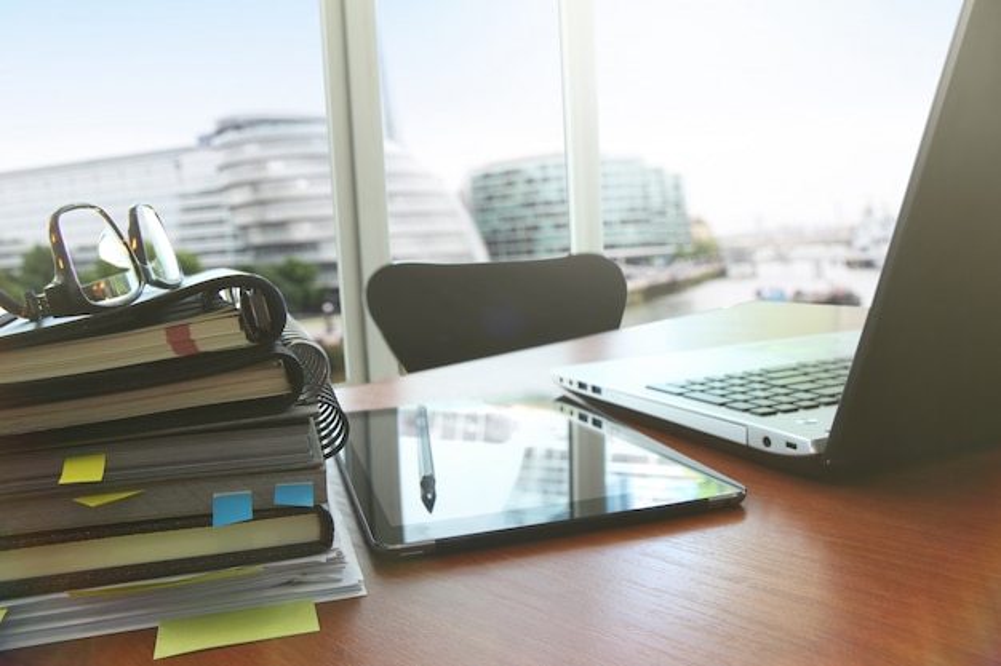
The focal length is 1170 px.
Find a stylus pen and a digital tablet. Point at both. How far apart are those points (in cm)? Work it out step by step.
Stylus pen: at (426, 462), depth ≈ 76.1 cm
Digital tablet: at (512, 475), depth ≈ 72.4 cm
Gap across the image ≈ 5.6 cm
Depth gap = 76.1 − 72.4 = 3.7 cm
Straight-line distance = √(gap across the image² + depth gap²) = √(5.6² + 3.7²) = 6.7 cm
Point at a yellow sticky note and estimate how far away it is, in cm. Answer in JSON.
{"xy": [235, 628], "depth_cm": 57.3}
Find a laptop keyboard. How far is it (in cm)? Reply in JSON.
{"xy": [768, 387], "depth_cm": 83.8}
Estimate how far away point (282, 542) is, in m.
0.596
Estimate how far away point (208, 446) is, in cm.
59.5
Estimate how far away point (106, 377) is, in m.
0.593
